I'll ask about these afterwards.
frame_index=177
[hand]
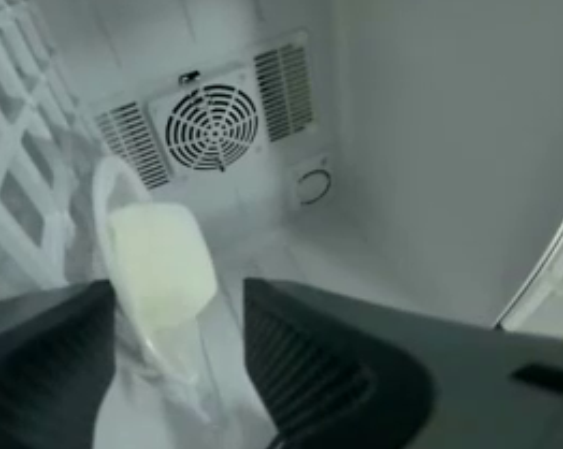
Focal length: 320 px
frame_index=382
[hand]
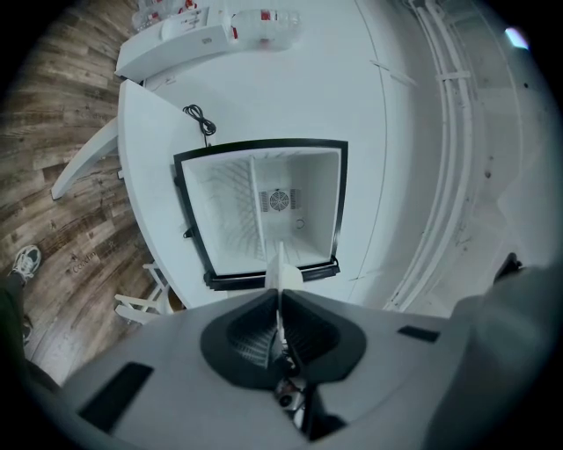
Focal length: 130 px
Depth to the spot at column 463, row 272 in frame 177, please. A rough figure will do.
27 cm

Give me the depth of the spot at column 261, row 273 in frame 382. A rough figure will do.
43 cm

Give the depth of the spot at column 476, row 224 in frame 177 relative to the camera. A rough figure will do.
24 cm

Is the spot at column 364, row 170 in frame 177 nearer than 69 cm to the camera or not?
yes

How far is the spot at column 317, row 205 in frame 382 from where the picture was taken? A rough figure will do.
49 cm

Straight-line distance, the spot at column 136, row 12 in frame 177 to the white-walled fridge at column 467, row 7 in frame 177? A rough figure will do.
20 cm

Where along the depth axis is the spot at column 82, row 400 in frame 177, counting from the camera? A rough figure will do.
8 cm

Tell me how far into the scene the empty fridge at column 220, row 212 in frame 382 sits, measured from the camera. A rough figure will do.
52 cm

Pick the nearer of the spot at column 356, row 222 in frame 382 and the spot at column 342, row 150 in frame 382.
the spot at column 342, row 150 in frame 382

